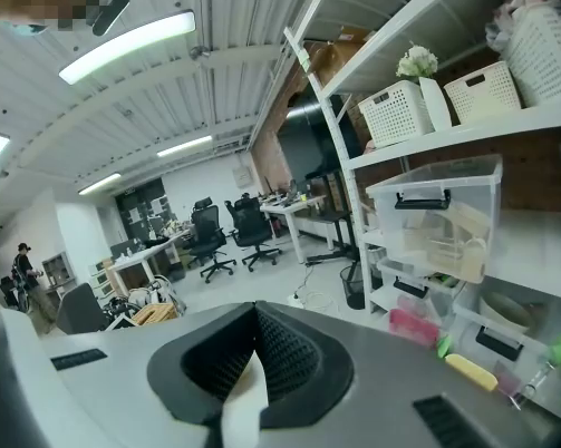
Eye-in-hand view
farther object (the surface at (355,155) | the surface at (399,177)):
the surface at (355,155)
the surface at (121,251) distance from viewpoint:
1.71 m
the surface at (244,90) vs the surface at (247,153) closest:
the surface at (244,90)
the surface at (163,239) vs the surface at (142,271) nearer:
the surface at (142,271)
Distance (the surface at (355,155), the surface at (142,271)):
3.17 m
